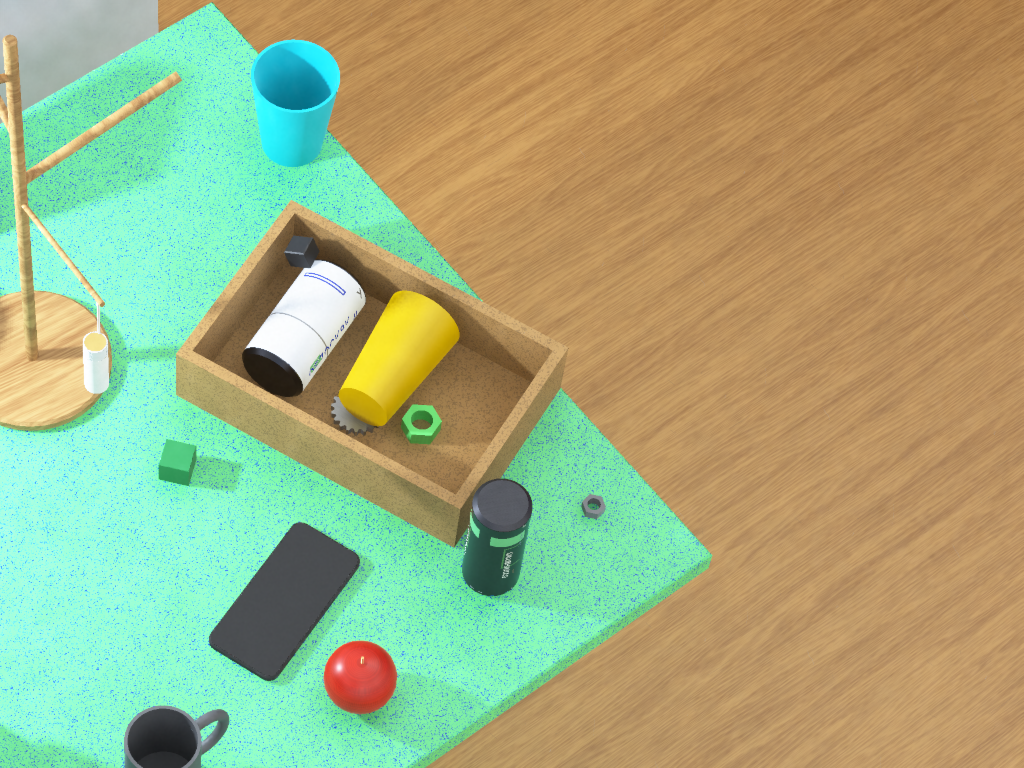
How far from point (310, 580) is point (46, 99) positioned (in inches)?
23.05

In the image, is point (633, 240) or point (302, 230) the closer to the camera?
point (302, 230)

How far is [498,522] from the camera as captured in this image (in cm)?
292.5

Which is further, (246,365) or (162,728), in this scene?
(246,365)

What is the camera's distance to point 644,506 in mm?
3099

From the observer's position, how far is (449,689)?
2987 millimetres

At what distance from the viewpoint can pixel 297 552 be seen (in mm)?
3034

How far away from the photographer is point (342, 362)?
314.4 cm

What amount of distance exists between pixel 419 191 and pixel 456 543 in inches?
47.37

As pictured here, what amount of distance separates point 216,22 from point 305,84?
0.495ft

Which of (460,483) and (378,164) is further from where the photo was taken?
(378,164)

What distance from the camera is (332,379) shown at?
10.283 feet

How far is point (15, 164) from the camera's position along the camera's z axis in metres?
2.82

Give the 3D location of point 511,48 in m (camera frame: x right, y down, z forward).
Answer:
(-0.001, -0.433, 4.320)

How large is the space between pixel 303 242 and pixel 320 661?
0.40 m

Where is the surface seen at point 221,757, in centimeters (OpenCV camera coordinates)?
(-25.5, 32.7, 293.5)

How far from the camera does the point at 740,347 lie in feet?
13.52

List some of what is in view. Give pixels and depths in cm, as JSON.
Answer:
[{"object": "nut", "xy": [424, 415], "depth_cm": 311.4}, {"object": "can", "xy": [304, 328], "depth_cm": 308.4}]
